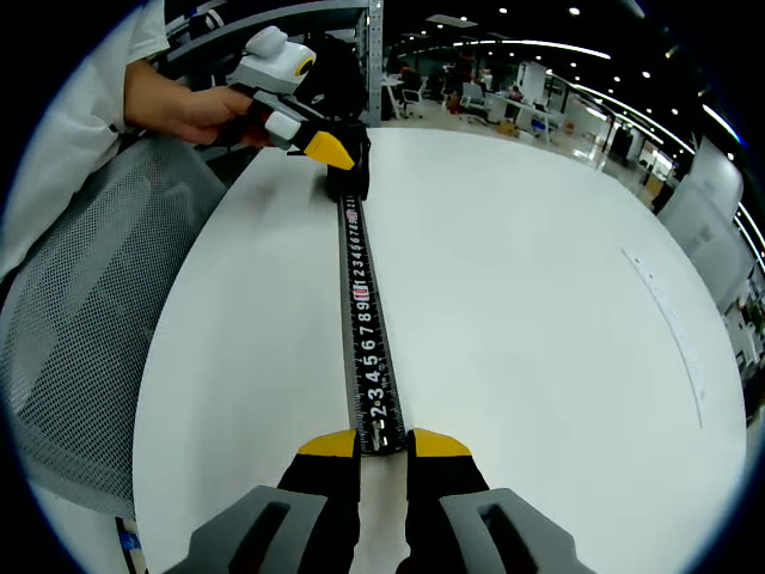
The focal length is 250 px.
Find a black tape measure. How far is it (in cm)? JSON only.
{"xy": [380, 429], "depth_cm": 11.6}
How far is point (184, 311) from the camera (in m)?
0.17
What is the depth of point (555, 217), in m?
0.26
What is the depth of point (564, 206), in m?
0.29
